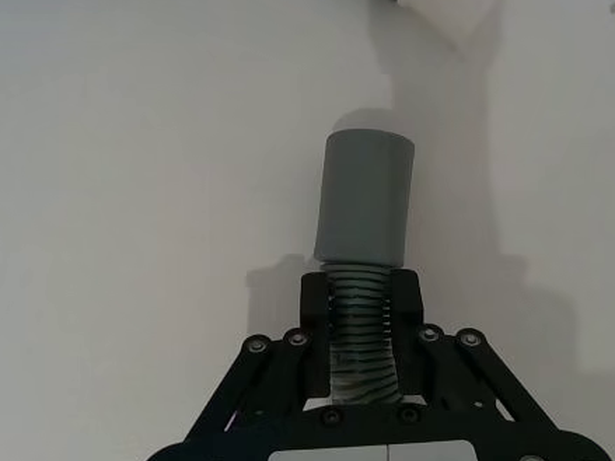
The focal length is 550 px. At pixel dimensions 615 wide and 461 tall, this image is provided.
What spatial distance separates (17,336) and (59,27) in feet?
0.327

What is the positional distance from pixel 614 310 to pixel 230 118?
12.8 centimetres

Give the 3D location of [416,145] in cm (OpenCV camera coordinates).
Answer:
(3.3, -2.6, 16.5)

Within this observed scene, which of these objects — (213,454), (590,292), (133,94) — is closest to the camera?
(213,454)

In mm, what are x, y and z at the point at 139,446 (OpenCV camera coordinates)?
(-50, 65, 168)

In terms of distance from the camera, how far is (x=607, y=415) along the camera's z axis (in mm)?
151

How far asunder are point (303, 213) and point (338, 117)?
0.031m

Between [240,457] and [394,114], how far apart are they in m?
0.107

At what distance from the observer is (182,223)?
0.563 ft

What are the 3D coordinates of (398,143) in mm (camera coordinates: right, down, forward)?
(27, -26, 164)

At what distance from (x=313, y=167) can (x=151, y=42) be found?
2.60 inches

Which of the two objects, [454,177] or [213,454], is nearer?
[213,454]

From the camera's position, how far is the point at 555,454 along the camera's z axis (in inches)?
4.06

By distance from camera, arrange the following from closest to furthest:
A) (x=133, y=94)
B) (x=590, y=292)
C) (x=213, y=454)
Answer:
(x=213, y=454), (x=590, y=292), (x=133, y=94)

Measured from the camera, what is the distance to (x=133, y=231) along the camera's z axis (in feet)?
0.569

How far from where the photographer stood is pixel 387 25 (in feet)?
0.554

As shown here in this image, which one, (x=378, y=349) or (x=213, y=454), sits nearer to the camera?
(x=213, y=454)

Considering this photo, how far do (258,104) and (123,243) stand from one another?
6.0 cm

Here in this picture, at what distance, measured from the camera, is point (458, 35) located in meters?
0.160

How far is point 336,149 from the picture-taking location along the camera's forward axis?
168 mm

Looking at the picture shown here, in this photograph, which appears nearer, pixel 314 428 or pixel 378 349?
pixel 314 428

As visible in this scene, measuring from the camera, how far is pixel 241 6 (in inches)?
6.89

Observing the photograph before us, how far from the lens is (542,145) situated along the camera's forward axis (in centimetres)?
16.0
